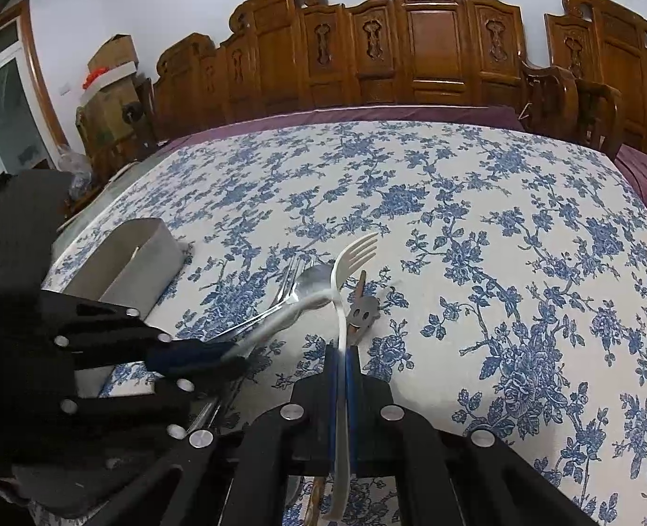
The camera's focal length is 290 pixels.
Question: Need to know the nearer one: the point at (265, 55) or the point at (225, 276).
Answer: The point at (225, 276)

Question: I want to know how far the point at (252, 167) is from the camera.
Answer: 46.3 cm

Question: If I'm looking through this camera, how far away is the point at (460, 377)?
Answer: 15.0 cm

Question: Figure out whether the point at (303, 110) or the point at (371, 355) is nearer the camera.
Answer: The point at (371, 355)

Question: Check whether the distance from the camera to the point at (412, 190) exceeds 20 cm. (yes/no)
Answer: Yes

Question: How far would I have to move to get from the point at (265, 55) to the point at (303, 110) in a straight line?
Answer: 37.0 cm

